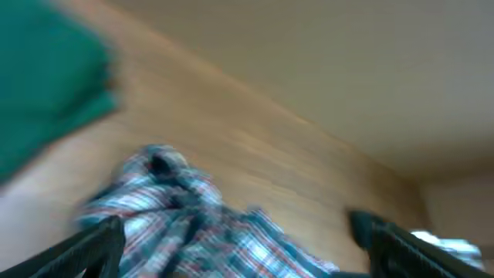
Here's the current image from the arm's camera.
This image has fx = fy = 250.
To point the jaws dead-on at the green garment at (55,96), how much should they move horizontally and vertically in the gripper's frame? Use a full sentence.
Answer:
To line the gripper up with the green garment at (55,96) in its own frame, it should move 26.0 cm to the left and 2.4 cm down.
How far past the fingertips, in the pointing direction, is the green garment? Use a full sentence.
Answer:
Depth-wise, along the approach, the green garment lies in front of the fingers by 25.6 cm.
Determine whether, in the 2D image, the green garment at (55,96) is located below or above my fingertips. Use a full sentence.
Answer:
In the 2D image, the green garment at (55,96) is above the fingertips.
